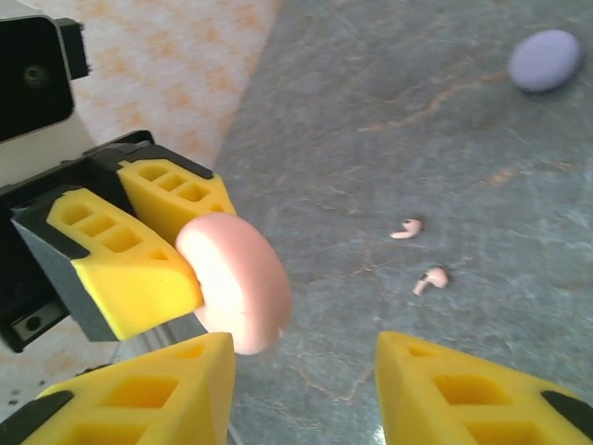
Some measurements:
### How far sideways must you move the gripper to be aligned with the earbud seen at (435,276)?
Something like 108 millimeters right.

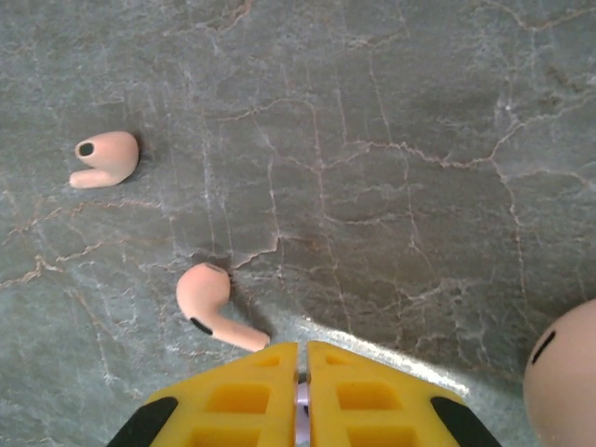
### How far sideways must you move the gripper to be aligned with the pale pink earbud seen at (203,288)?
Something like 29 millimeters left.

